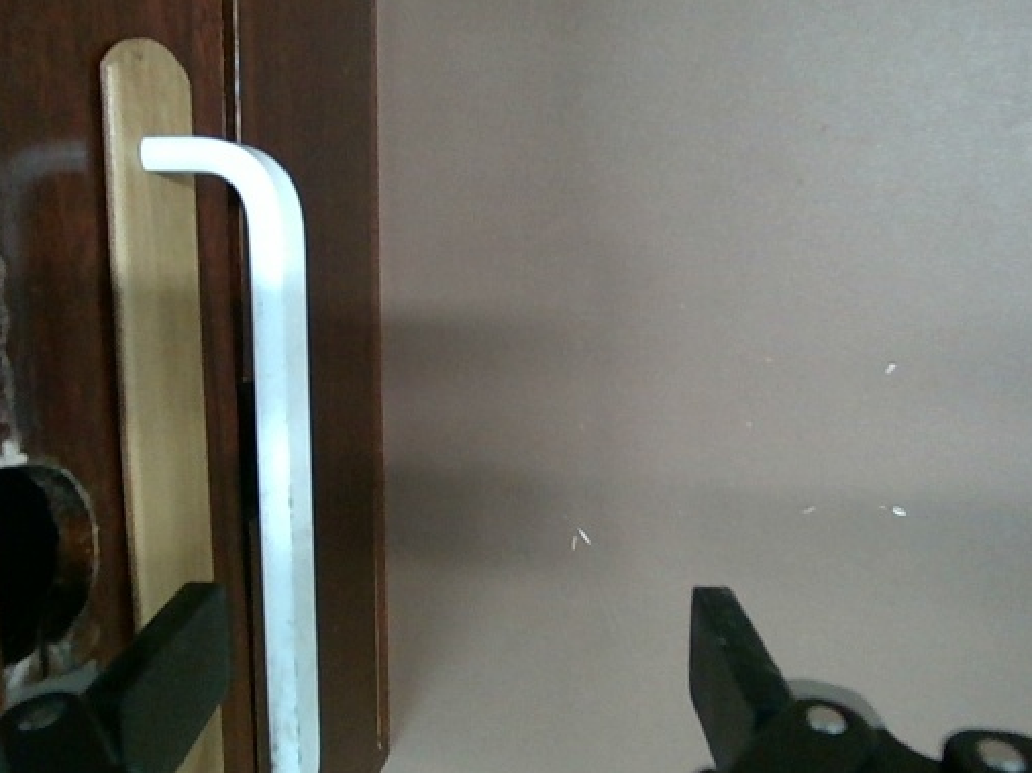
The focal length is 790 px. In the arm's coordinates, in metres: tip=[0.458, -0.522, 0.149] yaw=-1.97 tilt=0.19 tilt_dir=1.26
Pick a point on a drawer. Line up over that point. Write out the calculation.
Drawer: pixel (156, 447)
Spot straight below the gripper: (556, 443)
Gap right in the picture ≈ -0.068 m
Gap up in the picture ≈ 0.037 m
Picture right, in the arm's axes = (cos(yaw), sin(yaw)) = (cos(-1.97), sin(-1.97)) = (-0.389, -0.921)
Picture up, in the arm's axes = (-sin(yaw), cos(yaw)) = (0.921, -0.389)
Move = gap right × picture right + gap up × picture up = -0.068 × (-0.389, -0.921) + 0.037 × (0.921, -0.389) = (0.061, 0.048) m
Goal = tip + move = (0.458, -0.522) + (0.061, 0.048) = (0.519, -0.474) m
Distance to move = √(0.061² + 0.048²) = 0.078 m
Lined up already (within 0.02 m)? 0.078 ≥ 0.02, so no
